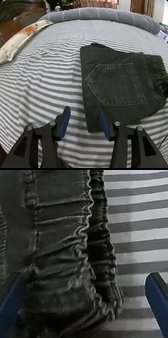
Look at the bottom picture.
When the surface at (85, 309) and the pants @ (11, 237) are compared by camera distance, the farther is the pants @ (11, 237).
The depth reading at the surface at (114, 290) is 11.9 centimeters.
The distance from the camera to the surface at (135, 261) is 14.8 centimeters.
